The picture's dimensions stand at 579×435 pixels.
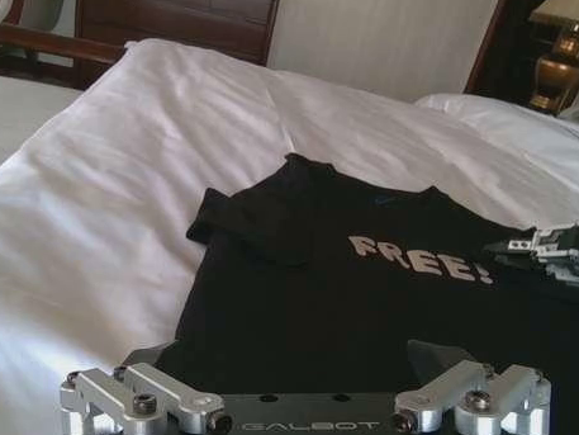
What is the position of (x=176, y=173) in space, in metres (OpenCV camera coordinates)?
(-0.146, -0.057, 0.643)

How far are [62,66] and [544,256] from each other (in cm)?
335.4

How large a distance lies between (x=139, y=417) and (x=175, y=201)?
463mm

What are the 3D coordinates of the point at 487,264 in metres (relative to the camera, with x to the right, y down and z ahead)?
(0.240, 0.057, 0.614)

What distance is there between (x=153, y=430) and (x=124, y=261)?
1.050ft

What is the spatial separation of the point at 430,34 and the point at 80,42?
2799 millimetres

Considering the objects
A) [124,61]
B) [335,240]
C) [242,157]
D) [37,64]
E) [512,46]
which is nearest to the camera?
[335,240]

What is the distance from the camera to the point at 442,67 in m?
3.793

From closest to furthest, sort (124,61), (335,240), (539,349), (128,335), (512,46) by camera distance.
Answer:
1. (128,335)
2. (539,349)
3. (335,240)
4. (124,61)
5. (512,46)

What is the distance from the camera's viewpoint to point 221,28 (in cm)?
303.0

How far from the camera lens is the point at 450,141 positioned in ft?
3.928

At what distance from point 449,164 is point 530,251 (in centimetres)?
56.0

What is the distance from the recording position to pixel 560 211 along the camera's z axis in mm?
919

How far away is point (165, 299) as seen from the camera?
0.390m

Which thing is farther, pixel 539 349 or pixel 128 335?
pixel 539 349

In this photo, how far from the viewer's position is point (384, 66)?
3732 millimetres

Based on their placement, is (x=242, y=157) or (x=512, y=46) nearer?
(x=242, y=157)

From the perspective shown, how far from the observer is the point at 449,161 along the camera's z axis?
1065 millimetres

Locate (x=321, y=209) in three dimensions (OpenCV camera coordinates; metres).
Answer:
(0.039, -0.009, 0.632)

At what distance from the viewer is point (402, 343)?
0.425 m

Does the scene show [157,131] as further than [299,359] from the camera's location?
Yes

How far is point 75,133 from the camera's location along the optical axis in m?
0.692

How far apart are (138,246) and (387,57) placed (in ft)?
11.718
